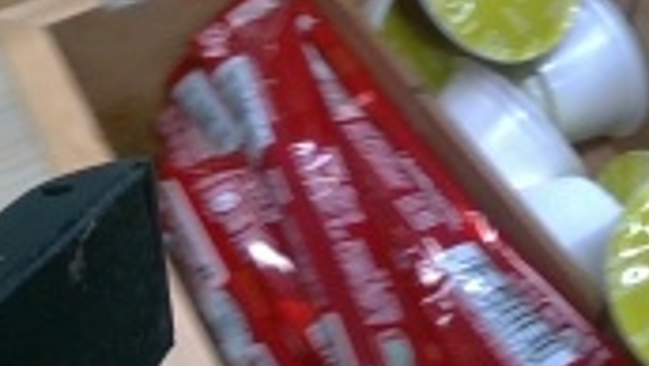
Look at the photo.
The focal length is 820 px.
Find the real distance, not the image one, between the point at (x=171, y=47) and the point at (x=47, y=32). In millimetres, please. Approximately 32 mm
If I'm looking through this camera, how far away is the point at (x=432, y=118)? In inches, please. Approximately 7.4 in
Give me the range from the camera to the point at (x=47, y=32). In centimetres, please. Approximately 22.0 cm
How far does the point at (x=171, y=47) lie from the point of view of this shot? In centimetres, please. Approximately 23.8 cm
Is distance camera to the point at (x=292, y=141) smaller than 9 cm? No
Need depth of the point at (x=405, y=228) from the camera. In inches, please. Approximately 6.8 in
